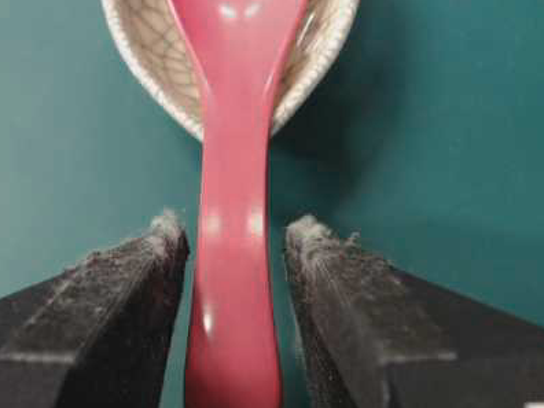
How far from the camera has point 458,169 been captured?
0.218m

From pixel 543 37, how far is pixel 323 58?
0.069 m

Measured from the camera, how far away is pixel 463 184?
0.708ft

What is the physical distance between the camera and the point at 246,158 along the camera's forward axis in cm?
18.2

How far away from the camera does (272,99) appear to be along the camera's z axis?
7.58 inches

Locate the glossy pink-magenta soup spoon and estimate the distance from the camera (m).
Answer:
(231, 151), 0.183 m

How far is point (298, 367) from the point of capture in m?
0.195

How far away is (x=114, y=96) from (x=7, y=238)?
0.153 ft

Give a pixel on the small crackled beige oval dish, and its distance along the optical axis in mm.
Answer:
[138,36], 212 mm

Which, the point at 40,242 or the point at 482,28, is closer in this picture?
the point at 40,242

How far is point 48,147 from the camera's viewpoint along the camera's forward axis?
22.2 centimetres

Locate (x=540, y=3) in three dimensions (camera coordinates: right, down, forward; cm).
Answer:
(7.2, -5.4, 24.3)

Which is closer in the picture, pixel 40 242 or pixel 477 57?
pixel 40 242

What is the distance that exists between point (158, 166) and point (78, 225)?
2.4 cm

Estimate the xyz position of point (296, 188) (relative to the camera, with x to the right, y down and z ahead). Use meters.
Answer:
(0.006, -0.004, 0.216)

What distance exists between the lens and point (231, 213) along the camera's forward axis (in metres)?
0.175

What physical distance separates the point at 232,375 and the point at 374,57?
0.106 meters

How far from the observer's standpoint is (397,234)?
21.0 centimetres

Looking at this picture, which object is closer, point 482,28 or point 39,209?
point 39,209
